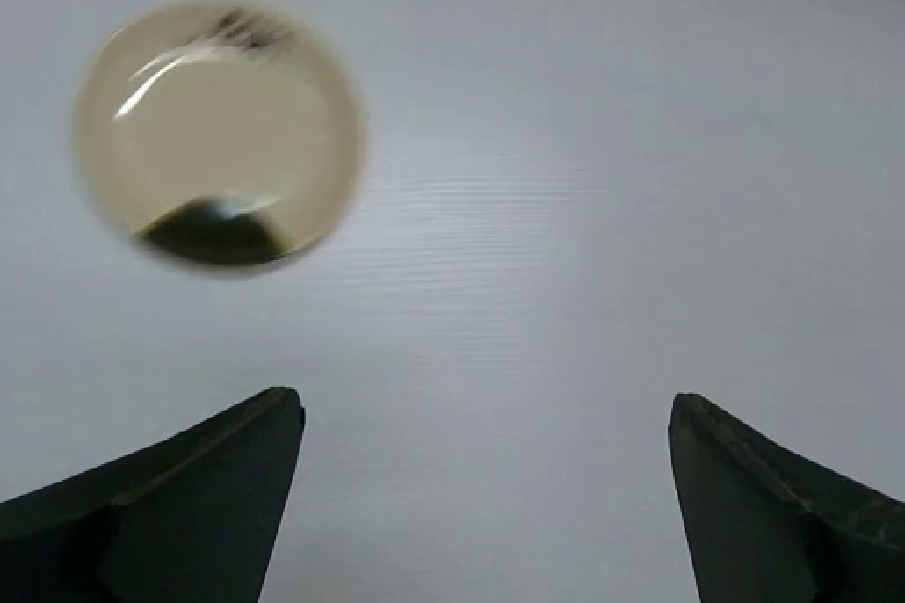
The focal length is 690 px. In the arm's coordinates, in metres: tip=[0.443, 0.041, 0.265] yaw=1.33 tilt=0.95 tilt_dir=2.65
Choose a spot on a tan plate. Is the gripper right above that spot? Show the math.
Tan plate: at (222, 125)
Where the gripper would land: (352, 365)
Gap right in the image ≈ -0.072 m
Gap up in the image ≈ 0.132 m
Image right, in the arm's axes = (cos(yaw), sin(yaw)) = (cos(1.33), sin(1.33)) = (0.238, 0.971)
Image up, in the arm's axes = (-sin(yaw), cos(yaw)) = (-0.971, 0.238)
Move = gap right × image right + gap up × image up = -0.072 × (0.238, 0.971) + 0.132 × (-0.971, 0.238) = (-0.145, -0.038) m
New position = tip + move = (0.443, 0.041) + (-0.145, -0.038) = (0.298, 0.003) m
Distance to move = √((-0.145)² + (-0.038)²) = 0.150 m
Lined up (within 0.02 m)? 0.150 ≥ 0.02, so no
